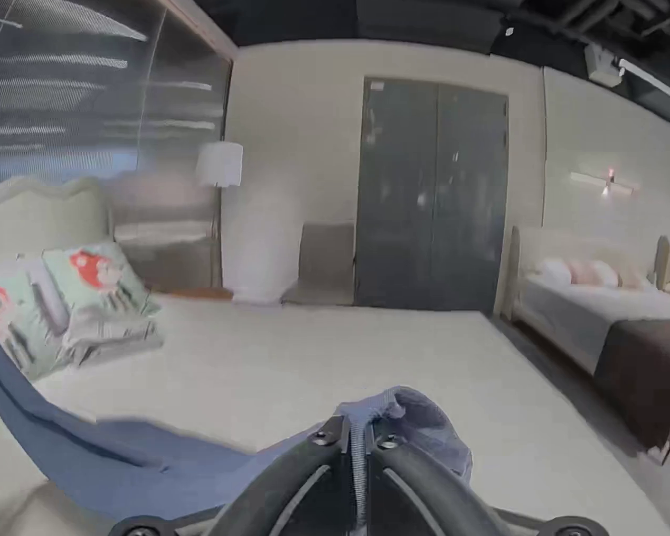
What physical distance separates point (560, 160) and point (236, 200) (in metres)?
3.31

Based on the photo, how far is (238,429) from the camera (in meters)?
0.52

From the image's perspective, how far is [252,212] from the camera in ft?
9.31

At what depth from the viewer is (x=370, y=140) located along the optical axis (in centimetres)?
262.6

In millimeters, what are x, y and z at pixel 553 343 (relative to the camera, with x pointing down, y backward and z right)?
(534, -1746, 1579)

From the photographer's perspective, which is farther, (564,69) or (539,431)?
(564,69)

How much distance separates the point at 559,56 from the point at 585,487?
3943mm

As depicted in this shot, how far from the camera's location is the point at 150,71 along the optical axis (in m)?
1.56

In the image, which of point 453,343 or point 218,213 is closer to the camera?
point 453,343

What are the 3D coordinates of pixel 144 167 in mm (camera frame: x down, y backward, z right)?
(-700, -1741, -1313)

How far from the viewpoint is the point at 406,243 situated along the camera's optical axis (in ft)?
9.02

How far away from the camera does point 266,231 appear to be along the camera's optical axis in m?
2.85

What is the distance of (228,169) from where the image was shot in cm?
209.8

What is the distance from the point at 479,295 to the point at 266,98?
290.2cm

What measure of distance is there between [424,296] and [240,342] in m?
2.23

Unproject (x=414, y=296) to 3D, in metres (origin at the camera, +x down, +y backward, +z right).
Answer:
(0.274, -2.834, 0.768)

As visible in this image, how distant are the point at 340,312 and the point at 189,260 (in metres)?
1.72

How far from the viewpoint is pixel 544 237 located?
7.815 ft

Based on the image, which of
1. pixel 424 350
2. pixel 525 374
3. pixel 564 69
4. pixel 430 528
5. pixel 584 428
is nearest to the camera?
pixel 430 528

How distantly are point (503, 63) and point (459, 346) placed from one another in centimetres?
306.2

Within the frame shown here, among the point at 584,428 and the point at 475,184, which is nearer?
the point at 584,428

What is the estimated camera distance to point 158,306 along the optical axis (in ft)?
3.90

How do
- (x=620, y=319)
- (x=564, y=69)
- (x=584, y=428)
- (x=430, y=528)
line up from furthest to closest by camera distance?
1. (x=564, y=69)
2. (x=620, y=319)
3. (x=584, y=428)
4. (x=430, y=528)
